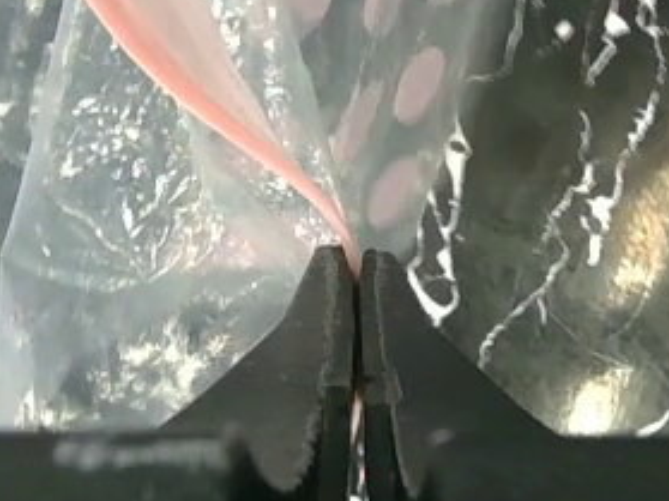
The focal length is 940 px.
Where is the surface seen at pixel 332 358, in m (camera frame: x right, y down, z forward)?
(0.000, 0.011, 0.101)

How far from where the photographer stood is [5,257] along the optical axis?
59.3 centimetres

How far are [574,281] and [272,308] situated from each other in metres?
0.168

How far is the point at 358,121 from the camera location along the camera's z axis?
1.379 ft

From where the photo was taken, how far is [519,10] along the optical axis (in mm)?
368

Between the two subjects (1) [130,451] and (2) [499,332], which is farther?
(2) [499,332]

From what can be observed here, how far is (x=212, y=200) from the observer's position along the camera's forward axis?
1.623 ft

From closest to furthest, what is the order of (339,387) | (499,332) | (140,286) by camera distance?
(339,387)
(499,332)
(140,286)

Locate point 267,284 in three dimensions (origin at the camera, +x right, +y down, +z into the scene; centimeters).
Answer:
(-3.3, 1.6, 47.9)

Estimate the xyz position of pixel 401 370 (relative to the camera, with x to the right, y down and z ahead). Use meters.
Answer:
(0.007, 0.012, 0.097)

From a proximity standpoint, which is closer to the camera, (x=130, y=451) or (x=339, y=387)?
(x=130, y=451)

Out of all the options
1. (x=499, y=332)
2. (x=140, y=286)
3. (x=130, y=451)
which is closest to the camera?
(x=130, y=451)

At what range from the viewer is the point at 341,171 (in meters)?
0.427

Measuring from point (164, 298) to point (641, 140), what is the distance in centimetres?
28.2

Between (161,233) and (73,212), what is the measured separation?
0.071 meters

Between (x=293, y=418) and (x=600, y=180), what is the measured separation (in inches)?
11.56

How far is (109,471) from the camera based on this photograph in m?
0.035

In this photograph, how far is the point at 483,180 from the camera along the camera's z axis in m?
0.386

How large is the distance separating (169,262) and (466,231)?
19.1 centimetres

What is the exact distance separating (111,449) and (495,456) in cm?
1.4

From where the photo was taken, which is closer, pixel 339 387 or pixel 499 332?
pixel 339 387

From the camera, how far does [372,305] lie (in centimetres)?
11.9

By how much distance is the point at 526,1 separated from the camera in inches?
14.41
